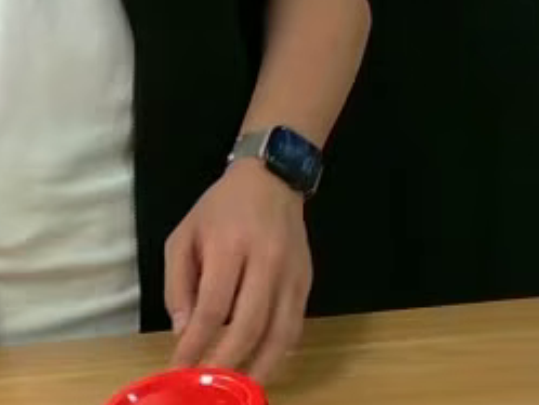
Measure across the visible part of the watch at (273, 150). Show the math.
Actual size ≈ 5.7 cm
Edges: (243, 136), (321, 174)
Apparent size = √((321 - 243)² + (174 - 136)²) = 87 px
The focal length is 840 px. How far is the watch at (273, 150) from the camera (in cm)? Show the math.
Depth = focal length × actual size / apparent size = 840 × 5.7 / 87 = 55.0 cm
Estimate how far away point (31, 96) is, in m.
0.623
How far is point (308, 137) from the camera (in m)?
0.571
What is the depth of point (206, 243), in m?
0.517
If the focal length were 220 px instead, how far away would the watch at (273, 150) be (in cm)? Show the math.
Depth = focal length × actual size / apparent size = 220 × 5.7 / 87 = 14.4 cm
